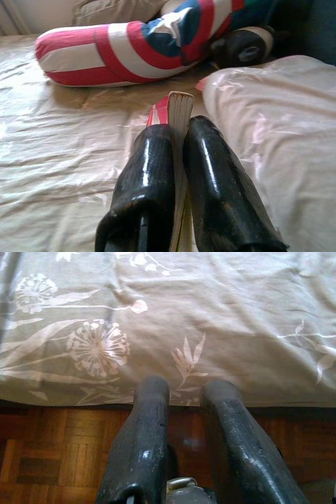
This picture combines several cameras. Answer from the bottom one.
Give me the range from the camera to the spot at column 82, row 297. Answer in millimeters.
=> About 288 millimeters.
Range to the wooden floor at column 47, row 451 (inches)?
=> It's roughly 26.2 inches from the lens.
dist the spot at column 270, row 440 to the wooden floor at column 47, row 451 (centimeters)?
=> Estimated: 76.1 centimeters.
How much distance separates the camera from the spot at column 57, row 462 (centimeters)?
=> Roughly 66.1 centimeters from the viewpoint.
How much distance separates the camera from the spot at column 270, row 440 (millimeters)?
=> Around 61 millimeters.
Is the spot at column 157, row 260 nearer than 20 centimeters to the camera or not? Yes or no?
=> No.
